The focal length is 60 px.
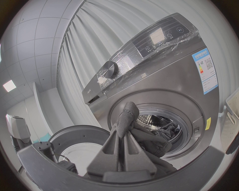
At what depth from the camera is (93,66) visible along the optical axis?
2.672 ft

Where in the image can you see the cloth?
(128, 113)

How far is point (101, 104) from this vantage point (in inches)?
12.22

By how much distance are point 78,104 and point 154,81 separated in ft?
5.929

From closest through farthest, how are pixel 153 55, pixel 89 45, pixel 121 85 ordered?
pixel 153 55 → pixel 121 85 → pixel 89 45

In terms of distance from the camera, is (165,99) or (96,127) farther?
(96,127)

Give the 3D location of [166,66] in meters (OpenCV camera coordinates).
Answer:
(0.115, -0.072, 0.130)

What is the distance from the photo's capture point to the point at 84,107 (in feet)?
4.387

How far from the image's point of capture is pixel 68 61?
1163mm

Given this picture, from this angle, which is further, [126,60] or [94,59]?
[94,59]

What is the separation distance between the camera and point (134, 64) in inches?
6.49

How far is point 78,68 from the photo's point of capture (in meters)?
0.998

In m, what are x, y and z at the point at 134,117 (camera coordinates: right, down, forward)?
(0.022, 0.031, 0.088)

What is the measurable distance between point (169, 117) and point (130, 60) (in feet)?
0.705

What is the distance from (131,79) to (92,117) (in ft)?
4.552

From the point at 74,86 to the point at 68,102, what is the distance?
4.602ft

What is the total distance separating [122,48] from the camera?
0.579ft

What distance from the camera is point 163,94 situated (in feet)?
0.529
